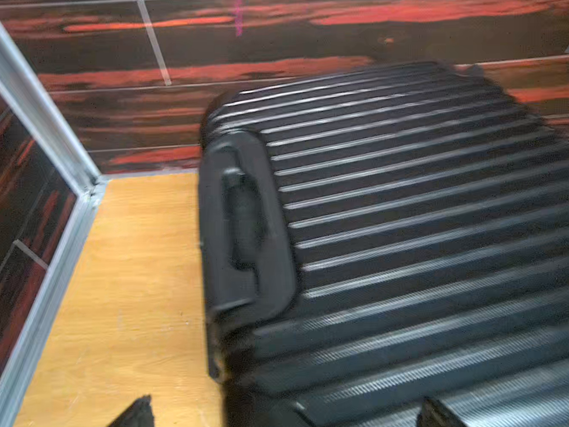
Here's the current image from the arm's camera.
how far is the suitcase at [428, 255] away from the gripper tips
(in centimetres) 16.6 cm
